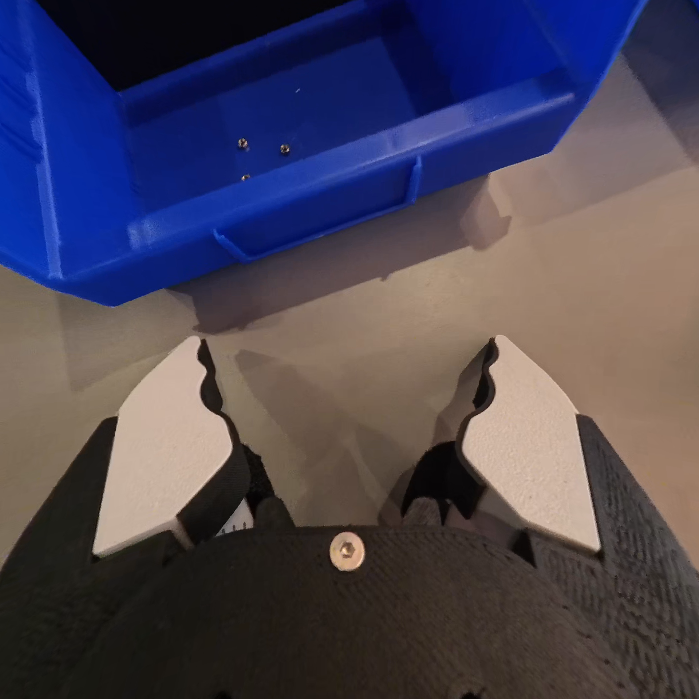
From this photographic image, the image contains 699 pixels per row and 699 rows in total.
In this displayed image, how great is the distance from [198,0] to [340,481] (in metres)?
0.25

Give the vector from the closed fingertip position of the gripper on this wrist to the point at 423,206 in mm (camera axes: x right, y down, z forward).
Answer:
(40, -65, 10)

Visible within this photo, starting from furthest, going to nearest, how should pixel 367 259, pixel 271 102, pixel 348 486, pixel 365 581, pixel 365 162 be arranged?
pixel 271 102 > pixel 367 259 > pixel 348 486 > pixel 365 162 > pixel 365 581

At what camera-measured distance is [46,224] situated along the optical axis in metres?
0.11

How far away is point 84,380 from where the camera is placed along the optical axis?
15.4 centimetres

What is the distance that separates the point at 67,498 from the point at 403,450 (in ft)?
0.36

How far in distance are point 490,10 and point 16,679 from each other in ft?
0.74

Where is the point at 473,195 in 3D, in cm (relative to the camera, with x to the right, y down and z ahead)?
(6.4, -8.0, 15.2)

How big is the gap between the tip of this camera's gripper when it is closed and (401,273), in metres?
0.04

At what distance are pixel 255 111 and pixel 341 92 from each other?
0.05 m

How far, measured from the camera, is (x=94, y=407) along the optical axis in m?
0.15

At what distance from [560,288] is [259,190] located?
13.9 cm

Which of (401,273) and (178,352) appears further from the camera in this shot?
(401,273)

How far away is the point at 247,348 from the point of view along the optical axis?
0.15 metres

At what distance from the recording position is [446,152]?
0.346 feet

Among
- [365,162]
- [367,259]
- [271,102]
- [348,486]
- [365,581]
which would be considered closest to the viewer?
[365,581]

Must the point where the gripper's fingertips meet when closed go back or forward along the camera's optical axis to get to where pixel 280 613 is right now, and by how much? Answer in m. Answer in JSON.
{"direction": "back", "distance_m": 0.101}

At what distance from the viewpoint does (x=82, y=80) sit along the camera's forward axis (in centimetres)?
15.2

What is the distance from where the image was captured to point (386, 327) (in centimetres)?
14.4

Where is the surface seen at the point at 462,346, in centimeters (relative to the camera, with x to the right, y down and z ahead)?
(5.3, -0.1, 13.8)

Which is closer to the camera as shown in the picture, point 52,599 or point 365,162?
point 52,599

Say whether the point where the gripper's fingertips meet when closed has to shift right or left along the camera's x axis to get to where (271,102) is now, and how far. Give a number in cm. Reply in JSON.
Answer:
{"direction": "left", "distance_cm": 4.5}

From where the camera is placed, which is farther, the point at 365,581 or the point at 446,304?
the point at 446,304

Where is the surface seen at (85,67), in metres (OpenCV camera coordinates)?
(-0.140, -0.150, 0.156)

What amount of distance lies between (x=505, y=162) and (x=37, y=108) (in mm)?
196

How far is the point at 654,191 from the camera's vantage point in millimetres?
143

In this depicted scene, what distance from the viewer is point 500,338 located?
0.11 metres
